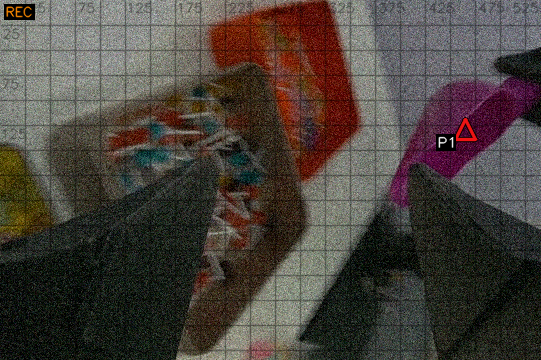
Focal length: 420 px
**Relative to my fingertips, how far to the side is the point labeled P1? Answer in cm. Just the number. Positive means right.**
10.0

